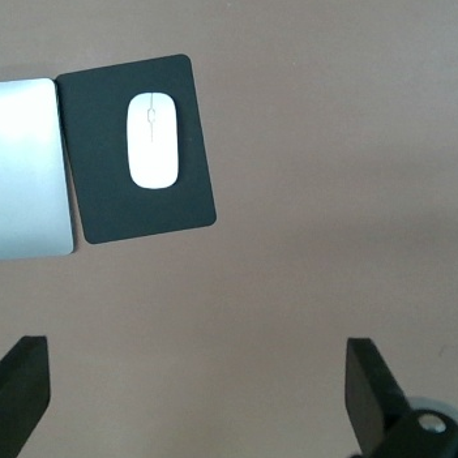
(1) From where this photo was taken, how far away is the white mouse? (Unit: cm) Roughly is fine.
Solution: 59 cm
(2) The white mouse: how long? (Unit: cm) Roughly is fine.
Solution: 11 cm
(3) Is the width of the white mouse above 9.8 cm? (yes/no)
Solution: no
